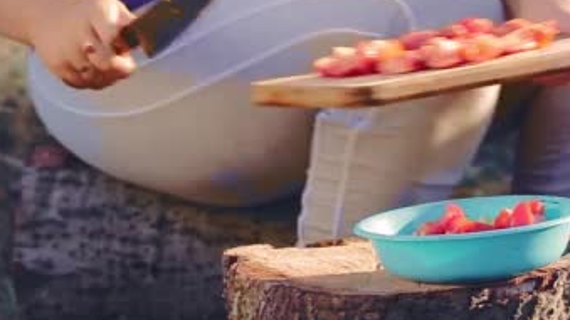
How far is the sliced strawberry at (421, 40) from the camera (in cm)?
236.9
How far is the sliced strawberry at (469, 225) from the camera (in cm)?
218.4
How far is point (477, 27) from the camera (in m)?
2.412
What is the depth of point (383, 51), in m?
2.303
